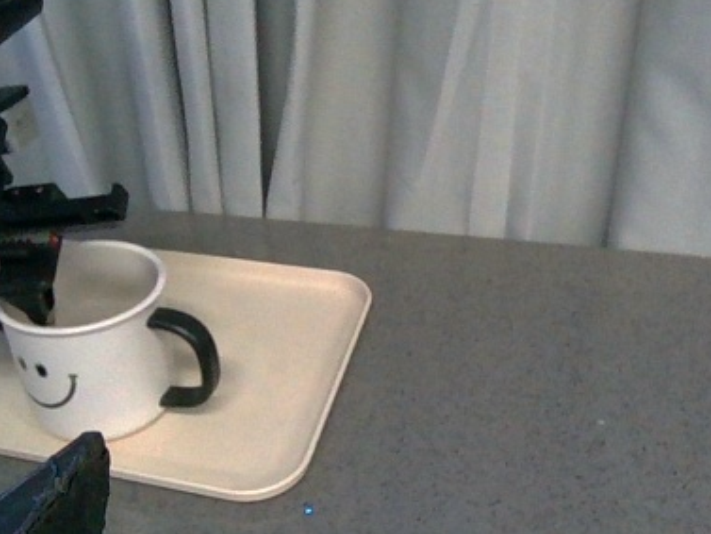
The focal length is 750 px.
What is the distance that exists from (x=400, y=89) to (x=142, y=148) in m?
0.25

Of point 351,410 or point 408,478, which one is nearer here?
point 408,478

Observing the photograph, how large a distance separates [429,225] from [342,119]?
11.7 cm

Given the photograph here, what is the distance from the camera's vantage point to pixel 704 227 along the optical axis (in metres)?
0.60

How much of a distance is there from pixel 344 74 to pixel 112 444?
13.55 inches

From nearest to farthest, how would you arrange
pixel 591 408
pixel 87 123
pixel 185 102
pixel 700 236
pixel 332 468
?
1. pixel 332 468
2. pixel 591 408
3. pixel 700 236
4. pixel 185 102
5. pixel 87 123

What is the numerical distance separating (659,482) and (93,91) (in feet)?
1.87

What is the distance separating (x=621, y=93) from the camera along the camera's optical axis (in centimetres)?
58.4

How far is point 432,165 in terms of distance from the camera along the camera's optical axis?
617mm

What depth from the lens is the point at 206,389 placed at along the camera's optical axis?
448 millimetres

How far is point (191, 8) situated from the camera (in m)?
0.60

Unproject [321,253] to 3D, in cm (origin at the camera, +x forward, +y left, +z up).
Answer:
(64.4, 2.9, 1.1)

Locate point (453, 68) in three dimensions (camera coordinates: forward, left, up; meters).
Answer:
(0.562, -0.073, 0.147)

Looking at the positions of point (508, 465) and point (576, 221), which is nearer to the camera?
point (508, 465)

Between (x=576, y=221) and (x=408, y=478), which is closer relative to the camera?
(x=408, y=478)

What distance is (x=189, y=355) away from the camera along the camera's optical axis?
20.11 inches

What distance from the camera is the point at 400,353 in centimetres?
51.8

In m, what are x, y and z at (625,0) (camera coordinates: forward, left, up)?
(0.549, -0.197, 0.194)

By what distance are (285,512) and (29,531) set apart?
33.5 centimetres

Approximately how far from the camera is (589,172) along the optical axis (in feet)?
2.07

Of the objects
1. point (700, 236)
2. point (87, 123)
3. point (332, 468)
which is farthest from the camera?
point (87, 123)

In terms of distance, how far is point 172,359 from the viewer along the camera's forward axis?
18.48 inches

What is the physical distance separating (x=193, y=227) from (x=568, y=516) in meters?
0.43
